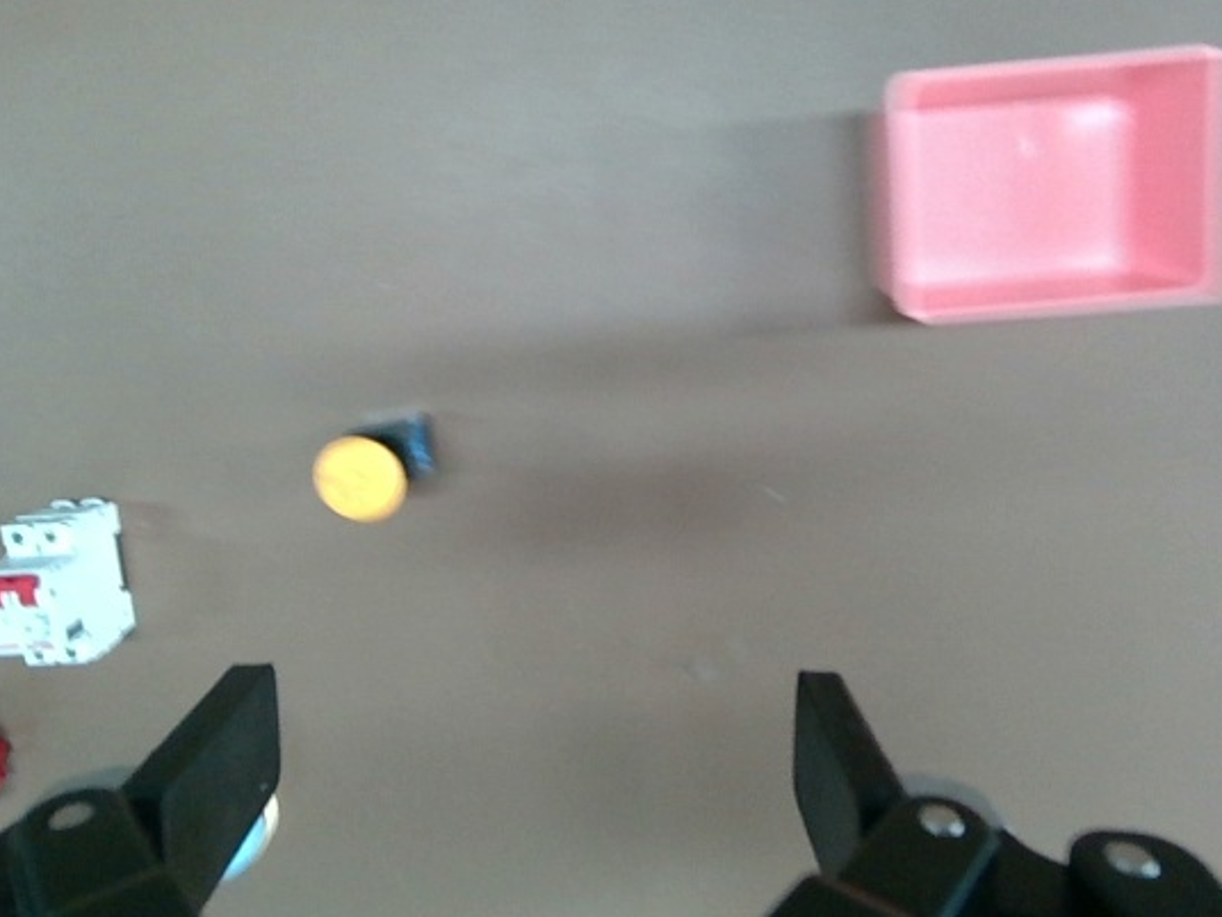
The Euclidean distance from the pink bin @ (1056,185) to the yellow cap @ (361,482) measures 0.38 metres.
The physical width of the yellow cap comes out to 0.04 metres.
